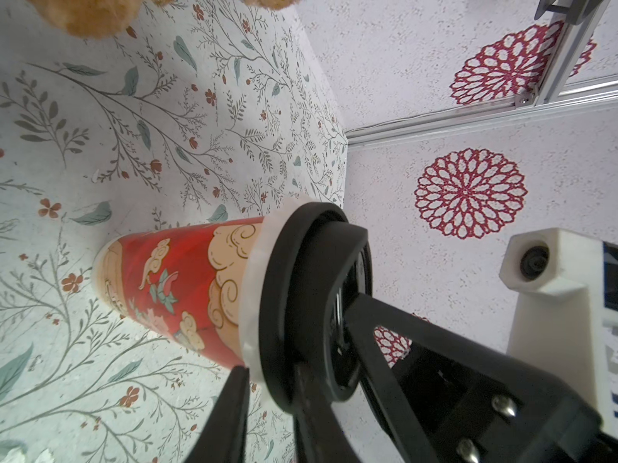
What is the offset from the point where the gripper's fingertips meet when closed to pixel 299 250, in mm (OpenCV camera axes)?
(8, -42, 12)

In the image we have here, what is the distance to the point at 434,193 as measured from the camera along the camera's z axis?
0.693m

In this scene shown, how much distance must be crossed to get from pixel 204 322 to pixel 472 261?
2.174 ft

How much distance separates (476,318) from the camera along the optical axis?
1.996ft

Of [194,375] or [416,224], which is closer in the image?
[194,375]

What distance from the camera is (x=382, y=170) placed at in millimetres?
763

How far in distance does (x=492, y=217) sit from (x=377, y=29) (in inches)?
17.63

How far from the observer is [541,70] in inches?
22.94

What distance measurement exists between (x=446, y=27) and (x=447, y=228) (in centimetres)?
38.4

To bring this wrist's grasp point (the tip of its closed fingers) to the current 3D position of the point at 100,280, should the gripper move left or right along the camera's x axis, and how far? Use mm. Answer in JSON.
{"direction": "left", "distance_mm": 136}

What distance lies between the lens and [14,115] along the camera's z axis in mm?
130

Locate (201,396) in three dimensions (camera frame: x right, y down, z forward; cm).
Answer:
(-11.0, 15.9, 25.4)

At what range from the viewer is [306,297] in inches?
3.78

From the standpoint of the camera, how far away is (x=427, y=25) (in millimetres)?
496

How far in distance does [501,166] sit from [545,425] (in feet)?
2.244

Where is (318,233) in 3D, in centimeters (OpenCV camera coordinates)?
(0.3, 0.1, 11.3)

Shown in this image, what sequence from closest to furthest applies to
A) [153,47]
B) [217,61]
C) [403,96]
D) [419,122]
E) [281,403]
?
[281,403] < [153,47] < [217,61] < [403,96] < [419,122]

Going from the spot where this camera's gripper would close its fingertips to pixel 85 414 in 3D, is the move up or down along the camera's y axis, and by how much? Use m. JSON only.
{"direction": "down", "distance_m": 0.072}

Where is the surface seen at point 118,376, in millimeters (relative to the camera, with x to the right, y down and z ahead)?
(-148, 106, 184)

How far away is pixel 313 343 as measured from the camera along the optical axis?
92 millimetres

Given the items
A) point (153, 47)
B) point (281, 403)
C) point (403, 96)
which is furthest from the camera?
point (403, 96)

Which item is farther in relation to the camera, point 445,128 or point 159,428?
point 445,128

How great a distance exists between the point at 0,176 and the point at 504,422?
0.262 m

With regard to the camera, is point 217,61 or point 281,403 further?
point 217,61

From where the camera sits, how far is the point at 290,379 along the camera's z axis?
9.5 cm

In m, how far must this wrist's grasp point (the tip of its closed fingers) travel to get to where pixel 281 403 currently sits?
0.010

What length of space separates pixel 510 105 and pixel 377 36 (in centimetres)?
35.8
